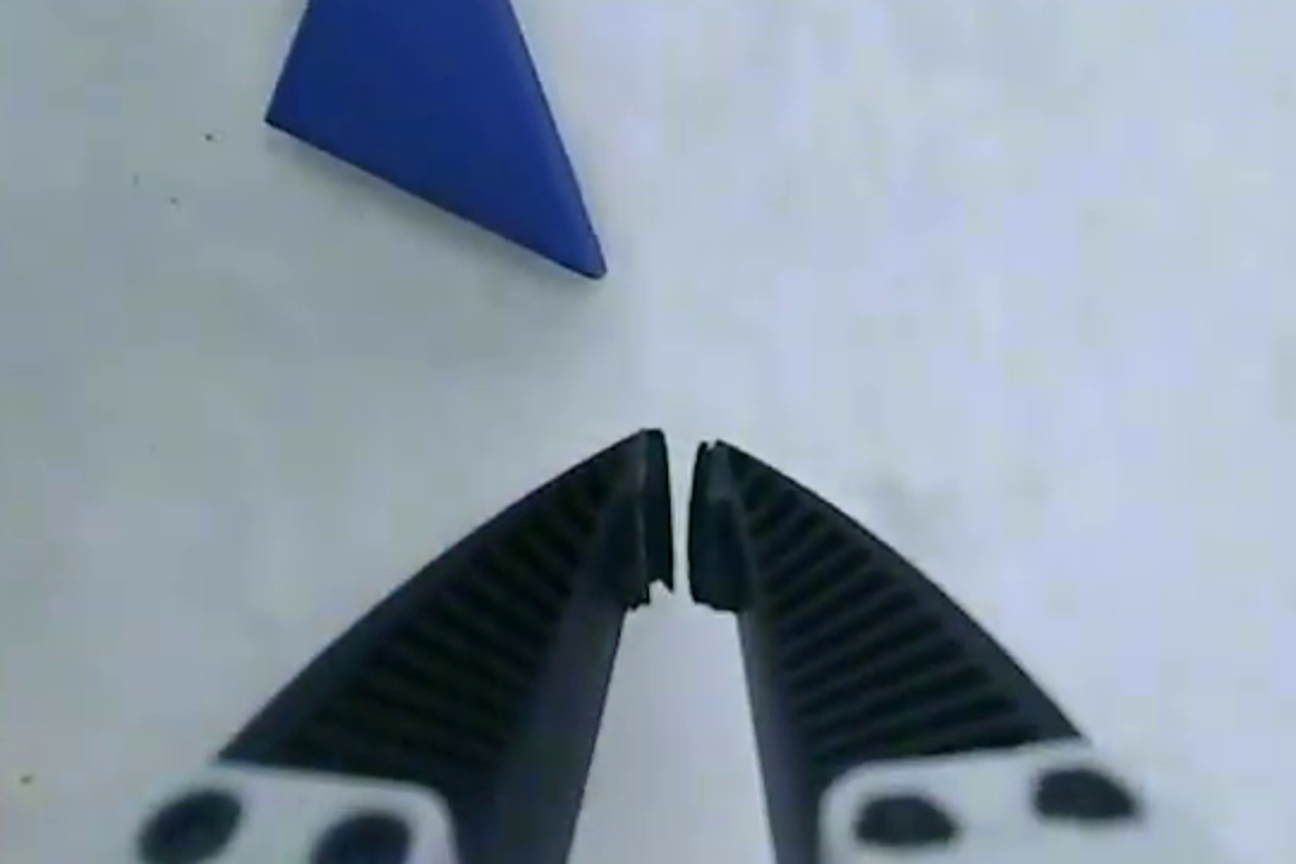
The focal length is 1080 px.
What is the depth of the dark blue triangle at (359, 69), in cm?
13.8
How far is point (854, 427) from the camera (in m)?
0.15
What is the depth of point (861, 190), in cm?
14.4
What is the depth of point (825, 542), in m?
0.11
